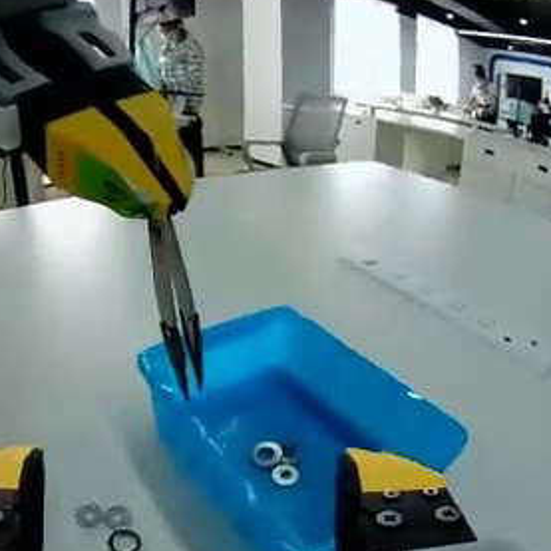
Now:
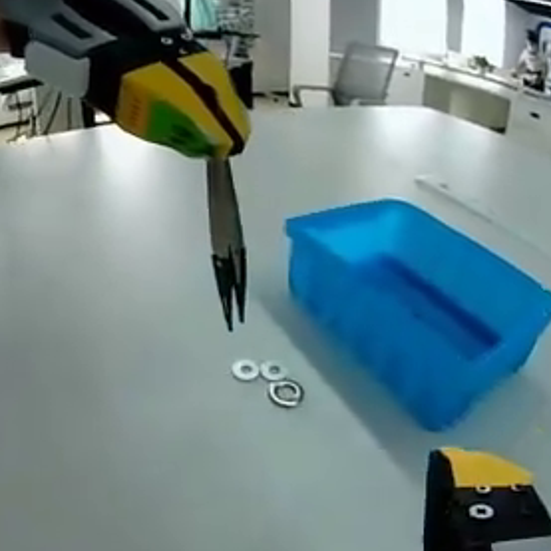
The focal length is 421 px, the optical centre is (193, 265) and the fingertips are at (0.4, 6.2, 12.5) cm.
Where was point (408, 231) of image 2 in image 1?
[297, 343]
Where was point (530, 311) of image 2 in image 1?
[434, 443]
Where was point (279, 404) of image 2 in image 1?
out of view
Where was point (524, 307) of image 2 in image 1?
[426, 438]
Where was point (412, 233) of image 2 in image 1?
[301, 345]
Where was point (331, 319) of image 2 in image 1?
[188, 458]
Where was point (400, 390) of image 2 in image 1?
[257, 545]
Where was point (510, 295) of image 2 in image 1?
[410, 423]
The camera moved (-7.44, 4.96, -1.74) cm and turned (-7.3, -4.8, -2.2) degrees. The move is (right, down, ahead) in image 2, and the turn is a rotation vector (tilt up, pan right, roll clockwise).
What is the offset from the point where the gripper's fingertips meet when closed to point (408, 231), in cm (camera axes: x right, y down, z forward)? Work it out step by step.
Match in image 1: (297, 343)
Lens distortion: too large to triangulate
Depth ≈ 30.8 cm
Right of the camera ≈ 17.4 cm
Down from the camera ≈ -2.8 cm
From the fingertips = (right, down, depth) − fingertips = (17.4, -2.8, 30.8) − (0.4, 6.2, 12.5) = (17.0, -9.0, 18.3) cm
Between the fingers? no
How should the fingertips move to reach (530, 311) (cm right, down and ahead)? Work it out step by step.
Match in image 1: (434, 443)
Lens distortion: too large to triangulate
Depth ≈ 20.8 cm
Right of the camera ≈ 21.9 cm
Down from the camera ≈ 3.0 cm
From the fingertips = (right, down, depth) − fingertips = (21.9, 3.0, 20.8) − (0.4, 6.2, 12.5) = (21.5, -3.2, 8.3) cm
Between the fingers? no
